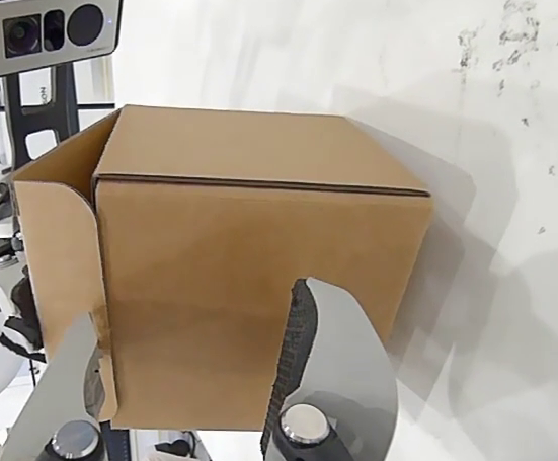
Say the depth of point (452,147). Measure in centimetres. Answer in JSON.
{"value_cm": 14.2}
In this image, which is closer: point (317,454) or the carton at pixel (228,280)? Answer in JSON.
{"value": "point (317,454)"}
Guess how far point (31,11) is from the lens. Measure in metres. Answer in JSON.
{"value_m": 0.196}
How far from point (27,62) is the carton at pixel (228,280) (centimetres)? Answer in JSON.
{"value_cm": 15.5}
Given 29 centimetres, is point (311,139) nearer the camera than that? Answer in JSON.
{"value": true}
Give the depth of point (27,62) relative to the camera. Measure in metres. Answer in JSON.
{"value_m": 0.208}
